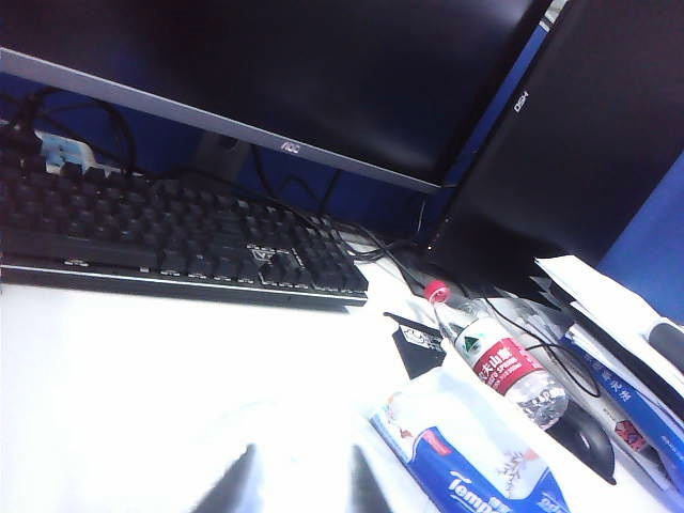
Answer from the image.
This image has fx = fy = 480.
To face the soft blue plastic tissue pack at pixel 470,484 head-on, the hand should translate 9.0 cm right and 22.1 cm down.
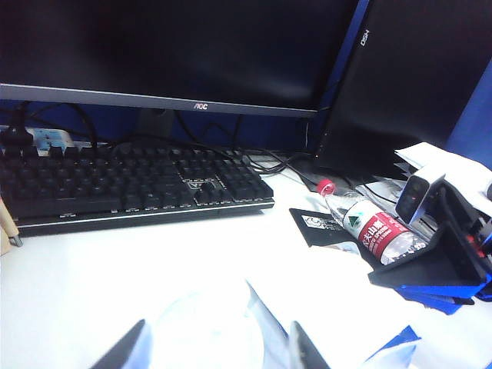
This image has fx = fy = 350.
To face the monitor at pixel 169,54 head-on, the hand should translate 10.3 cm left and 0.7 cm up.
